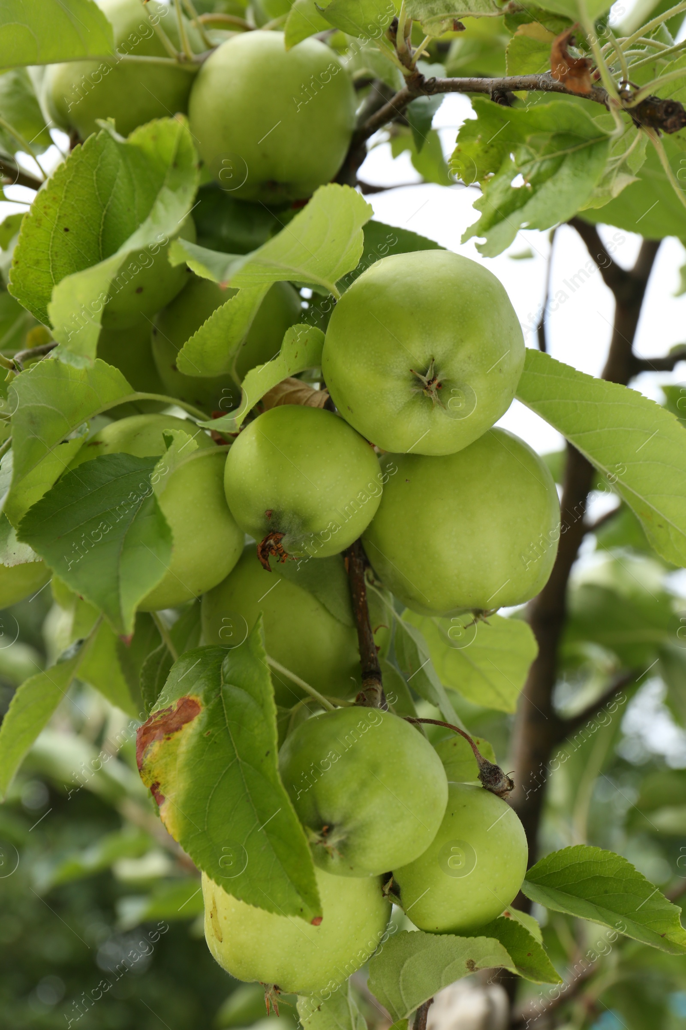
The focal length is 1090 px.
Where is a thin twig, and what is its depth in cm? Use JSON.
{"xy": [467, 86], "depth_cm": 41.1}
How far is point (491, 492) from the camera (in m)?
0.391
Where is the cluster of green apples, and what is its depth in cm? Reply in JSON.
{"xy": [325, 490], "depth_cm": 36.8}
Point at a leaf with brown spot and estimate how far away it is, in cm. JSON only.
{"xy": [227, 778], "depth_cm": 34.1}
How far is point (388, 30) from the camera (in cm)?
41.3
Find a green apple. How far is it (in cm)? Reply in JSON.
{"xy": [423, 353], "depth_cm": 35.6}
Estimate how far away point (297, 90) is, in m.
0.479
